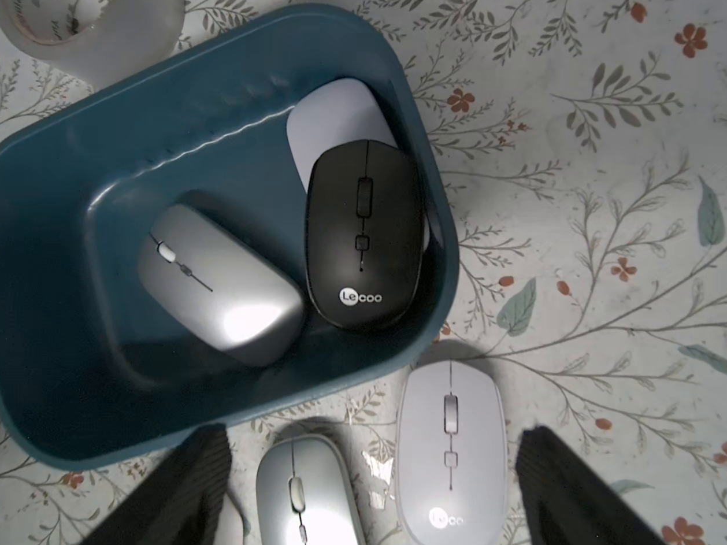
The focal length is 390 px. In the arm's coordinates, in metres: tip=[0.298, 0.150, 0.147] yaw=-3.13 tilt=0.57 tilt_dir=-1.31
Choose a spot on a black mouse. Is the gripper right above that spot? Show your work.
Black mouse: at (364, 211)
Spot straight below the gripper: (406, 367)
Error right in the picture ~ -0.019 m
Error up in the picture ~ 0.063 m
Picture right, in the arm's axes = (cos(yaw), sin(yaw)) = (cos(-3.13), sin(-3.13)) = (-1.000, -0.012)
Picture up, in the arm's axes = (-sin(yaw), cos(yaw)) = (0.012, -1.000)
Move = error right * picture right + error up * picture up = -0.019 * (-1.000, -0.012) + 0.063 * (0.012, -1.000) = (0.020, -0.063) m
Target = tip + move = (0.298, 0.150) + (0.020, -0.063) = (0.318, 0.087) m
Distance to move = sqrt(0.020**2 + (-0.063)**2) = 0.066 m
Lined up (within 0.02 m)? 0.066 >= 0.02, so no
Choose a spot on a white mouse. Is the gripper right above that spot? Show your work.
White mouse: at (449, 459)
Spot straight below the gripper: (406, 367)
Error right in the picture ~ 0.019 m
Error up in the picture ~ -0.052 m
Picture right, in the arm's axes = (cos(yaw), sin(yaw)) = (cos(-3.13), sin(-3.13)) = (-1.000, -0.012)
Picture up, in the arm's axes = (-sin(yaw), cos(yaw)) = (0.012, -1.000)
Move = error right * picture right + error up * picture up = 0.019 * (-1.000, -0.012) + (-0.052) * (0.012, -1.000) = (-0.020, 0.052) m
Target = tip + move = (0.298, 0.150) + (-0.020, 0.052) = (0.278, 0.202) m
Distance to move = sqrt((-0.020)**2 + 0.052**2) = 0.056 m
Lined up (within 0.02 m)? 0.056 >= 0.02, so no
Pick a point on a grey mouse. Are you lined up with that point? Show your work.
Grey mouse: at (218, 288)
Spot straight below the gripper: (406, 367)
Error right in the picture ~ -0.110 m
Error up in the picture ~ 0.027 m
Picture right, in the arm's axes = (cos(yaw), sin(yaw)) = (cos(-3.13), sin(-3.13)) = (-1.000, -0.012)
Picture up, in the arm's axes = (-sin(yaw), cos(yaw)) = (0.012, -1.000)
Move = error right * picture right + error up * picture up = -0.110 * (-1.000, -0.012) + 0.027 * (0.012, -1.000) = (0.110, -0.026) m
Target = tip + move = (0.298, 0.150) + (0.110, -0.026) = (0.408, 0.124) m
Distance to move = sqrt(0.110**2 + (-0.026)**2) = 0.113 m
Lined up (within 0.02 m)? 0.113 >= 0.02, so no
